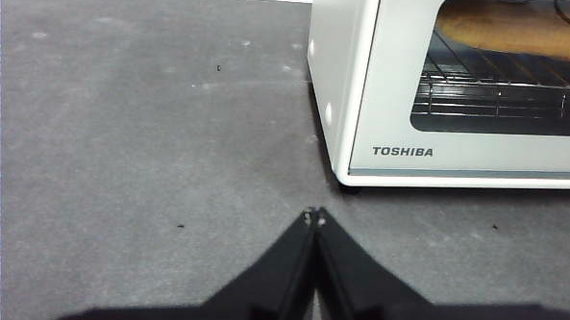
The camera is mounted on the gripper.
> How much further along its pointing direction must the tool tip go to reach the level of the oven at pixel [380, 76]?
14.2cm
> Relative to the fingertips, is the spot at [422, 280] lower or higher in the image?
lower
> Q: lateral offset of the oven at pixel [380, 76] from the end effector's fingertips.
3.7cm right
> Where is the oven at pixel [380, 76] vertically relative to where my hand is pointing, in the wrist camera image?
1.4cm up
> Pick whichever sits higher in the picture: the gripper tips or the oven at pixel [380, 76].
the oven at pixel [380, 76]
